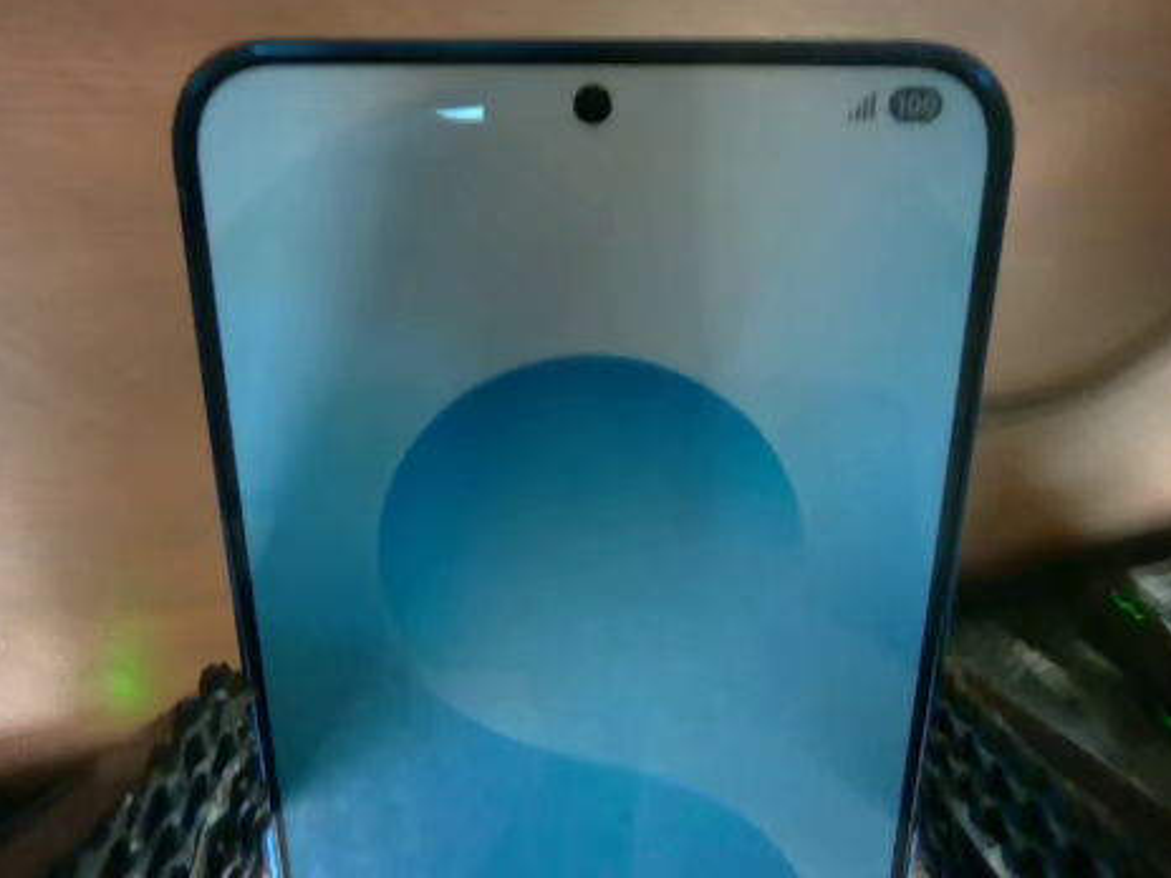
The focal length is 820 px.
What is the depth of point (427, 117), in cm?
7.0
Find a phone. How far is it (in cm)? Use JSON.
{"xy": [594, 268], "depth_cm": 7.5}
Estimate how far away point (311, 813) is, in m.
0.091
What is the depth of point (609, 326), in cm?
7.7
